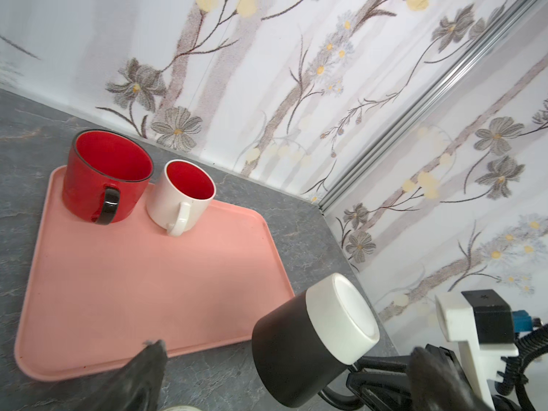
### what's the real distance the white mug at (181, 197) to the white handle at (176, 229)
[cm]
4.4 cm.

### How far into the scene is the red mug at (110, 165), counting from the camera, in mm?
349 mm.

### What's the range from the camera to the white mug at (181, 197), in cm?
35.4 cm.

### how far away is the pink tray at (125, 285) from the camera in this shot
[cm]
30.6 cm.

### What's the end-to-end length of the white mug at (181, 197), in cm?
11.1 cm.

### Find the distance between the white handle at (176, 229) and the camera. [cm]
35.5 cm.

